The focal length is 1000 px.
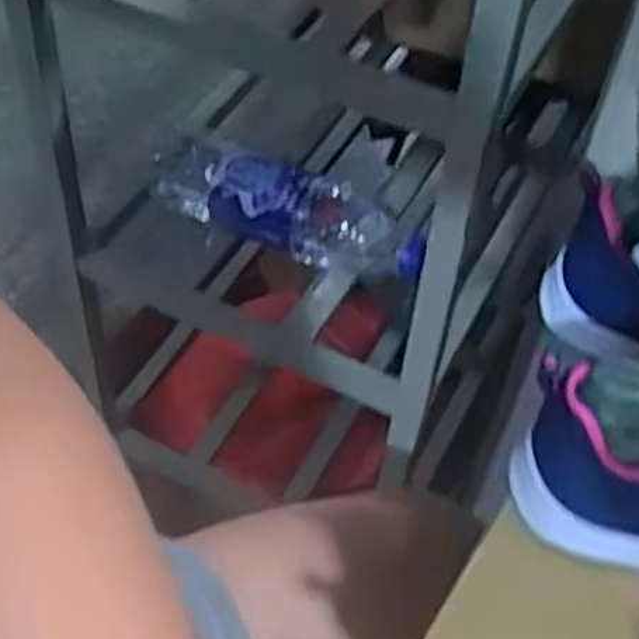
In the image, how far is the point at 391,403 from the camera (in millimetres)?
685

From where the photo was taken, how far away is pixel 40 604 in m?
0.242

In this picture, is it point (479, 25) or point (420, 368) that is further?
point (420, 368)

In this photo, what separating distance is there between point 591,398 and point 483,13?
176 mm

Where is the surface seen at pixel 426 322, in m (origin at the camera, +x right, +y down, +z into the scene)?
(0.066, 0.002, 0.625)

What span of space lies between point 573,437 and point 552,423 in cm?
1.0

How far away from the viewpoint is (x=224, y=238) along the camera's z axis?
723 millimetres

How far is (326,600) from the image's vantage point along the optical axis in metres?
0.486

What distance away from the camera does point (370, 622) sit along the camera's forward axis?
49.0 centimetres

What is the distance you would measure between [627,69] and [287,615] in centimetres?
31.1

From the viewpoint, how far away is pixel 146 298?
0.747m

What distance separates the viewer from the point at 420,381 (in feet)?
2.186

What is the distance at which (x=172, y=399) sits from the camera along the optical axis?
1092mm

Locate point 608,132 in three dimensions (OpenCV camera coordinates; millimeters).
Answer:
(147, -95, 517)

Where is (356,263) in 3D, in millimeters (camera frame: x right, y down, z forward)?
(26, -41, 736)

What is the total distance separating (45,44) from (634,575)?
44.9cm

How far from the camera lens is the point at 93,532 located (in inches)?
10.02

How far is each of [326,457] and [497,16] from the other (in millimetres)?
559

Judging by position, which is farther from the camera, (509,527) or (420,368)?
(420,368)

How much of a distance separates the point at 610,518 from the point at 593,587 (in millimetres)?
31

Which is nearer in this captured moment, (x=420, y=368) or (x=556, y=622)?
(x=556, y=622)
